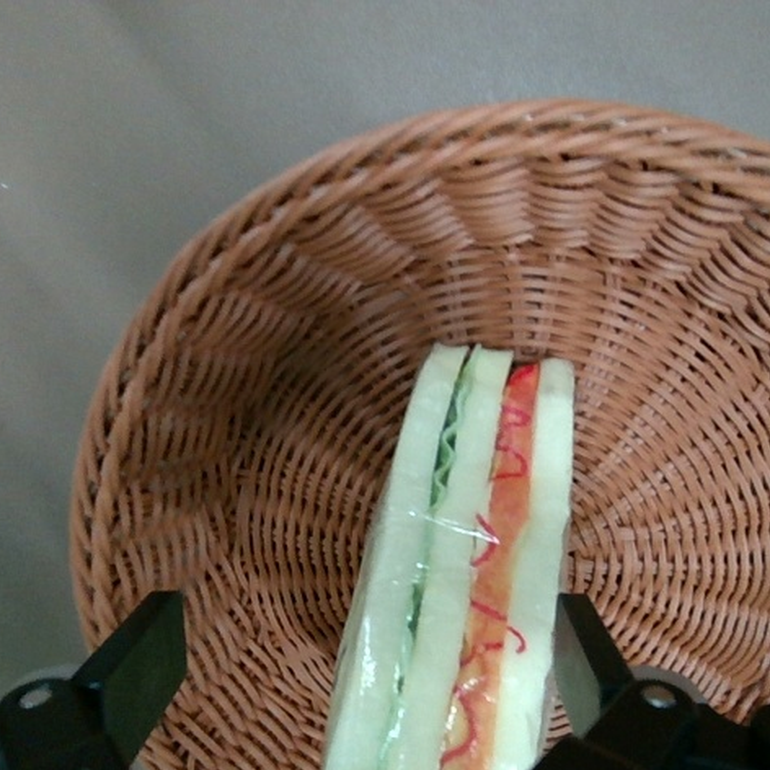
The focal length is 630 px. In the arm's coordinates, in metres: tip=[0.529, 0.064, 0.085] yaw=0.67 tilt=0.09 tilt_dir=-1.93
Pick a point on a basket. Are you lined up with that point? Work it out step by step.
Basket: pixel (741, 317)
Going straight down, the gripper lands at: (375, 602)
Error right in the picture ≈ 0.113 m
Error up in the picture ≈ 0.067 m
Picture right, in the arm's axes = (cos(yaw), sin(yaw)) = (cos(0.67), sin(0.67)) = (0.784, 0.621)
Picture up, in the arm's axes = (-sin(yaw), cos(yaw)) = (-0.621, 0.784)
Move = error right × picture right + error up × picture up = 0.113 × (0.784, 0.621) + 0.067 × (-0.621, 0.784) = (0.047, 0.123) m
Goal = tip + move = (0.529, 0.064) + (0.047, 0.123) = (0.576, 0.187) m
Length of the move = √(0.047² + 0.123²) = 0.132 m
Lined up (within 0.02 m)? 0.132 ≥ 0.02, so no
